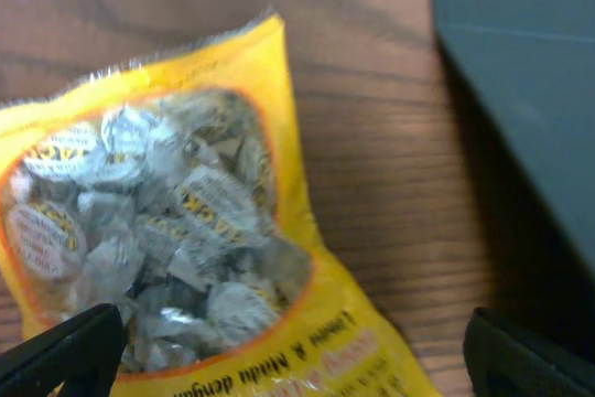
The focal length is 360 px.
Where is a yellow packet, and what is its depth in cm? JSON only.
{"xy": [166, 231], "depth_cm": 9.8}
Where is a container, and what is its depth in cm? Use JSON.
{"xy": [553, 110], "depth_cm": 14.1}
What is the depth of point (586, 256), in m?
0.096
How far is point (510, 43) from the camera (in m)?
0.169
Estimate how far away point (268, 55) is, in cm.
11.4
